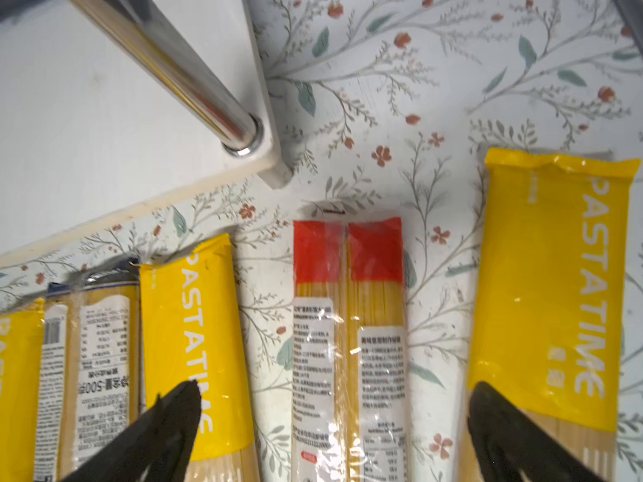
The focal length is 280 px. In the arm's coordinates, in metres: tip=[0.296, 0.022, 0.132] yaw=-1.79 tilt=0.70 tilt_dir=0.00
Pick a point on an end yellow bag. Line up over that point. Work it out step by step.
End yellow bag: pixel (547, 339)
Going straight down, the gripper lands at: (357, 350)
Error right in the image ≈ 0.117 m
Error up in the image ≈ 0.009 m
Image right, in the arm's axes = (cos(yaw), sin(yaw)) = (cos(-1.79), sin(-1.79)) = (-0.217, -0.976)
Image up, in the arm's axes = (-sin(yaw), cos(yaw)) = (0.976, -0.217)
Move = error right × image right + error up × image up = 0.117 × (-0.217, -0.976) + 0.009 × (0.976, -0.217) = (-0.017, -0.116) m
New position = tip + move = (0.296, 0.022) + (-0.017, -0.116) = (0.279, -0.094) m
Distance to move = √((-0.017)² + (-0.116)²) = 0.117 m
Already lined up (within 0.02 m)? 0.117 ≥ 0.02, so no
